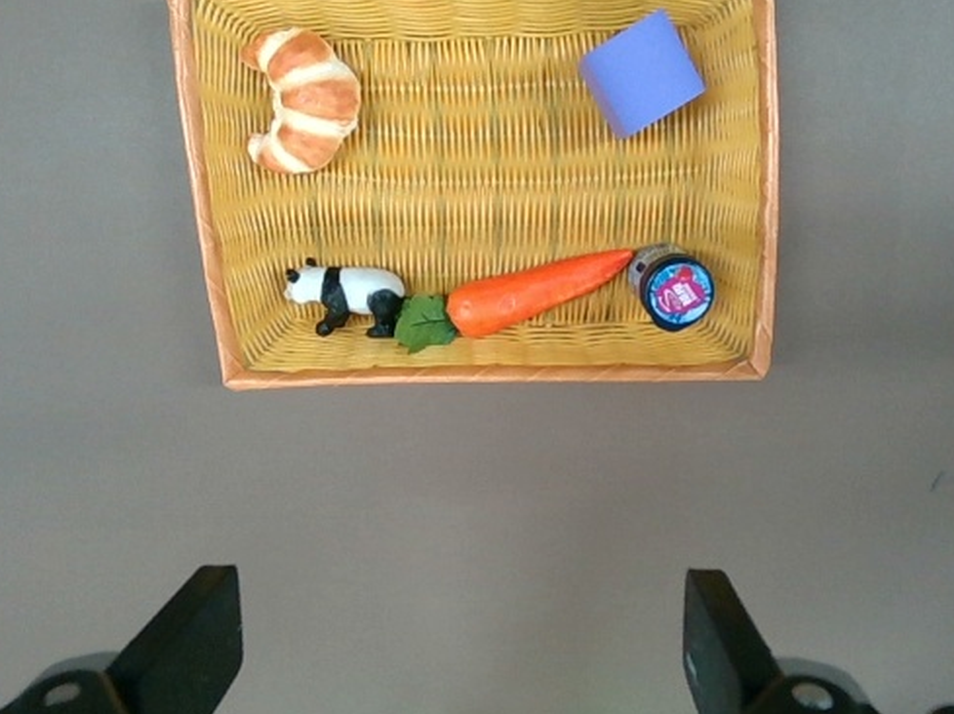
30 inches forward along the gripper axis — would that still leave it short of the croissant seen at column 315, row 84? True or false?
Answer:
false
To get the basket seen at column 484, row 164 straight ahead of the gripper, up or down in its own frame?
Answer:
It's up in the gripper's frame.
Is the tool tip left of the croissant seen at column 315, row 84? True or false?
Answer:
false
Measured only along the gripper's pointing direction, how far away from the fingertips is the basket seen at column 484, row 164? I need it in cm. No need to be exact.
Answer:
That'd be 42 centimetres.
